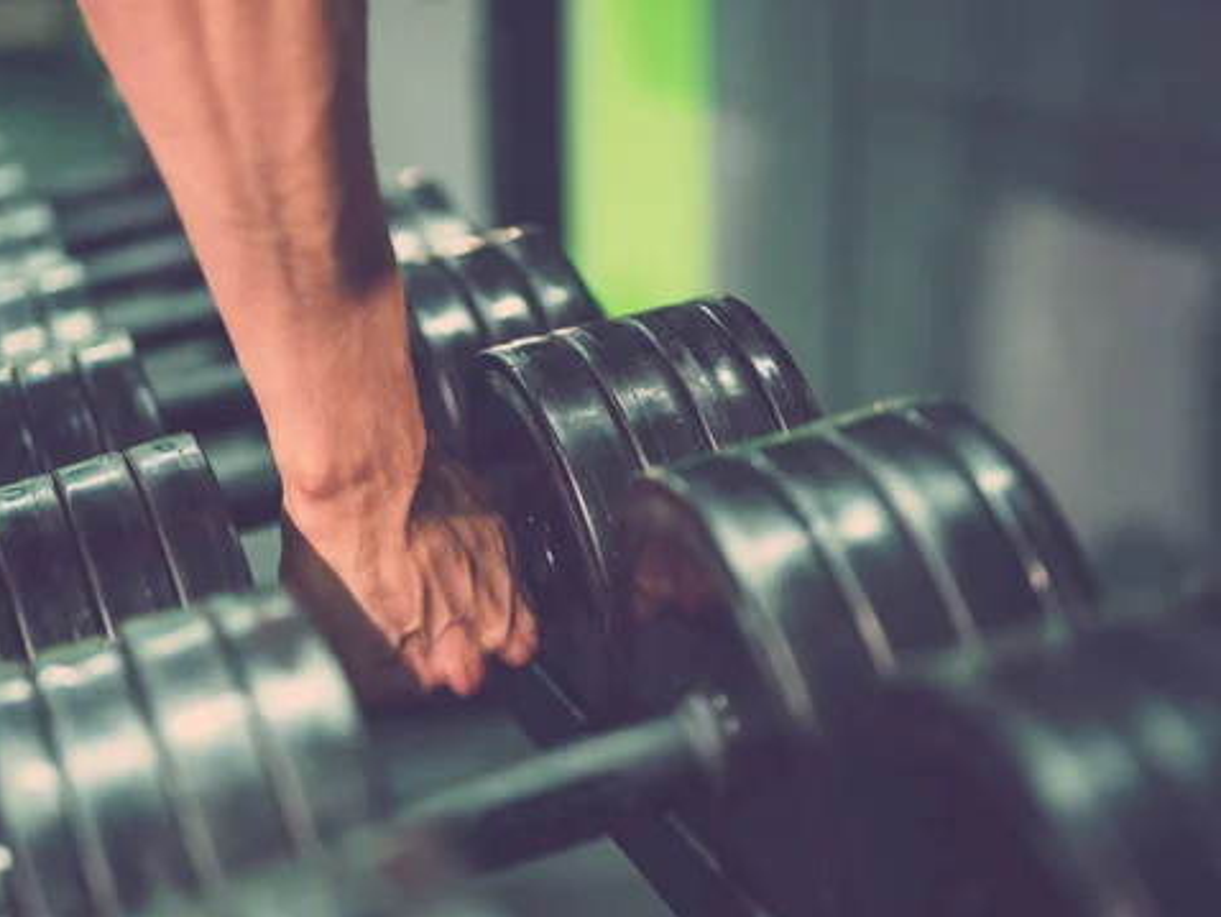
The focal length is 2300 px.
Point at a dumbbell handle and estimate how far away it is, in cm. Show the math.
Position in the image: (581, 788)
Edges: (399, 823), (731, 736)
Apparent size = sqrt((731 - 399)**2 + (823 - 736)**2) = 343 px
True size ~ 12.3 cm
Distance = focal length * true size / apparent size = 2300 * 12.3 / 343 = 82.5 cm
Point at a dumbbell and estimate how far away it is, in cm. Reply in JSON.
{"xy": [305, 749], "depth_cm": 76.2}
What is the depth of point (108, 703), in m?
0.778
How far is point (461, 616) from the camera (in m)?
0.947
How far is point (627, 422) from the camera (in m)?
0.923
